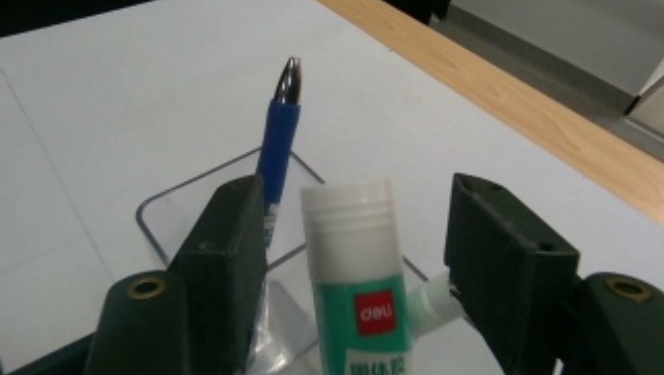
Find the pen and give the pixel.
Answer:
(277, 145)

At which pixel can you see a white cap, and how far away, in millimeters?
(351,231), 97 millimeters

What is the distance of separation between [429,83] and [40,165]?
12.05 inches

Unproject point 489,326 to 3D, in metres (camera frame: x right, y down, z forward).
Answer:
(0.029, 0.026, 0.083)

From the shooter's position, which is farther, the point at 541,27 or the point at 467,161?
the point at 541,27

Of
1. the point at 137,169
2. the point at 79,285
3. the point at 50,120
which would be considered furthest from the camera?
the point at 50,120

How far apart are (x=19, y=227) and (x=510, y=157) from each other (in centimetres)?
32.7

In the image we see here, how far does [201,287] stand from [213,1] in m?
0.455

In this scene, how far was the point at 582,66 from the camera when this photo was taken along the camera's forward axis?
1.587 meters

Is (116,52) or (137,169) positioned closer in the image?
(137,169)

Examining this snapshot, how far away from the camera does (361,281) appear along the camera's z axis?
4.34 inches

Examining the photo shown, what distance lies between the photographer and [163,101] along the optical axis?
342mm

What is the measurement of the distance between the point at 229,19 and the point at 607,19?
58.06 inches

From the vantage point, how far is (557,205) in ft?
1.005

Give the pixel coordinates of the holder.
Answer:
(190, 207)

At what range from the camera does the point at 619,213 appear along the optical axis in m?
0.307

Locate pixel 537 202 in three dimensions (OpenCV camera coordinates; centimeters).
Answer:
(13.8, 1.0, 30.6)

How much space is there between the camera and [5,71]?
0.349 m

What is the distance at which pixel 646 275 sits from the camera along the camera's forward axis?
0.898 feet

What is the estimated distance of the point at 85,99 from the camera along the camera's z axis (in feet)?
1.100
